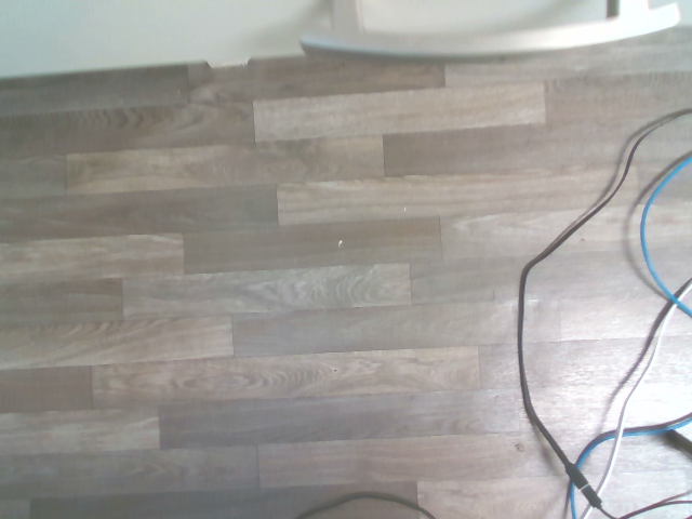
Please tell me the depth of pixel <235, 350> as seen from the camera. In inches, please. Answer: I'd estimate 38.8 inches.
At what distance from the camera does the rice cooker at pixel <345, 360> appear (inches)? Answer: I don't see a rice cooker.
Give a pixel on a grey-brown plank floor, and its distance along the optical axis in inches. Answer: <324, 238>, 38.8 inches
